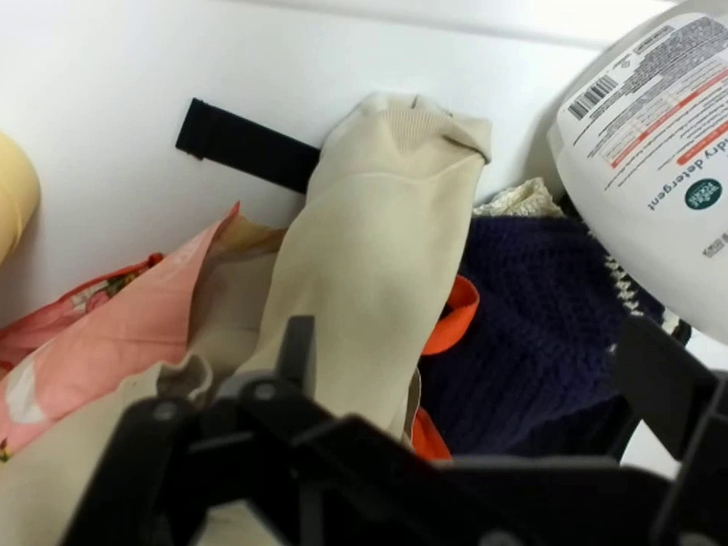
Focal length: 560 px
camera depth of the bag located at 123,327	298mm.
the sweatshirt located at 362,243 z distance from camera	269mm.
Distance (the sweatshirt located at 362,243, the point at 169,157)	187mm.
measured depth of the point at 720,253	304mm.
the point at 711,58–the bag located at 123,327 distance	366mm.
